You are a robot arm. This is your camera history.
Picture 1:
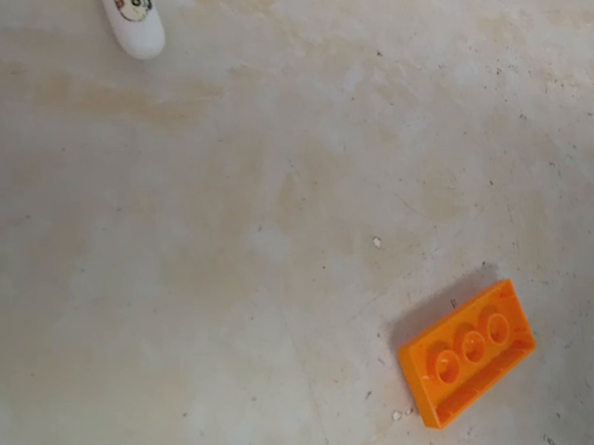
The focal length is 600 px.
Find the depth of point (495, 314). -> 25 centimeters
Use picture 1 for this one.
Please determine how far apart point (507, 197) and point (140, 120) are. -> 18 centimeters
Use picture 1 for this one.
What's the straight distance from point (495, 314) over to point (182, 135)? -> 15 centimeters
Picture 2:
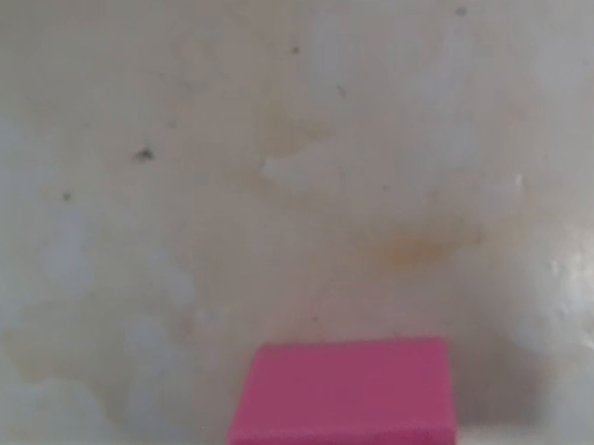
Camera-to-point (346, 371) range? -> 9 centimeters
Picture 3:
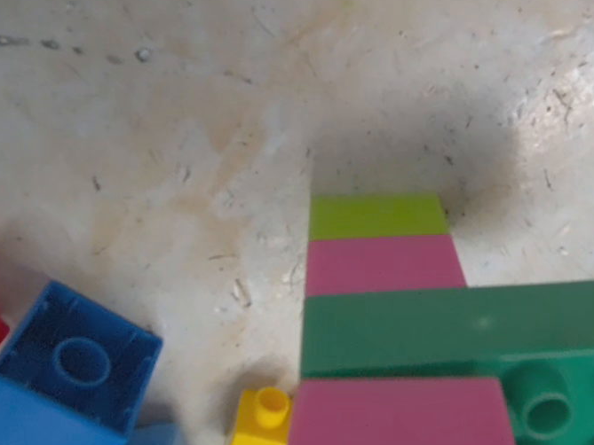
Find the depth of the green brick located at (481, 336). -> 10 centimeters
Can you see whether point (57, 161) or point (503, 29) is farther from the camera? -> point (57, 161)
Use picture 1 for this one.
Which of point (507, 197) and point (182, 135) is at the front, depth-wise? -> point (182, 135)
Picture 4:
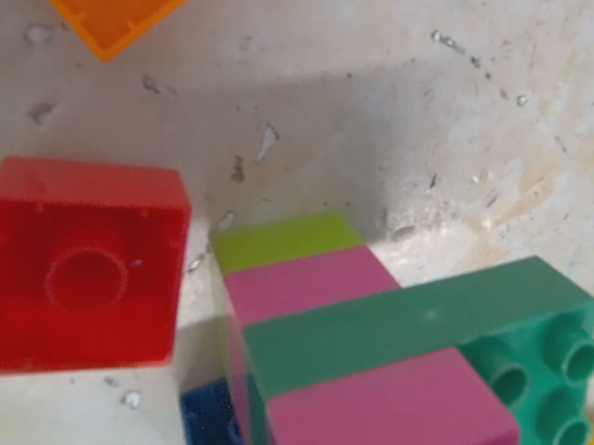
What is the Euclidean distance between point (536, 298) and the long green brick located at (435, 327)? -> 2 centimeters
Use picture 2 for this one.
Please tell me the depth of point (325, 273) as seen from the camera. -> 9 centimeters
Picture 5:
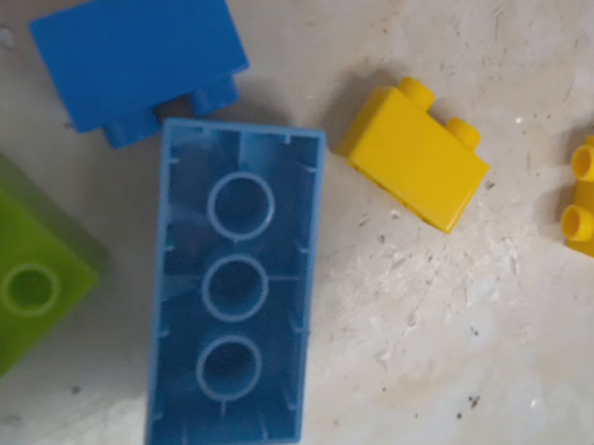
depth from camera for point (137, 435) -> 15 centimeters
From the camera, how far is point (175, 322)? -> 13 centimeters
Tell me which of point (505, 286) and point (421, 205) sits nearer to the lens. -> point (421, 205)
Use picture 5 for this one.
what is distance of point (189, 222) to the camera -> 12 centimeters
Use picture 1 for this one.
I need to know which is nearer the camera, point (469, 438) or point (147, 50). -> point (147, 50)
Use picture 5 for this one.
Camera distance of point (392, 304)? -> 16 centimeters
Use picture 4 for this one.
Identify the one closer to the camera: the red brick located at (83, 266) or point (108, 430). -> the red brick located at (83, 266)
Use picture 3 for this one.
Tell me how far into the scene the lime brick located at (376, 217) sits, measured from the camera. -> 13 centimeters
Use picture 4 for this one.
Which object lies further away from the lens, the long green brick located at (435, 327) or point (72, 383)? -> point (72, 383)
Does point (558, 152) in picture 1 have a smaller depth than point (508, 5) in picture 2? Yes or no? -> no
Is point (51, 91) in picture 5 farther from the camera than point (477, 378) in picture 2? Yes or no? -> yes
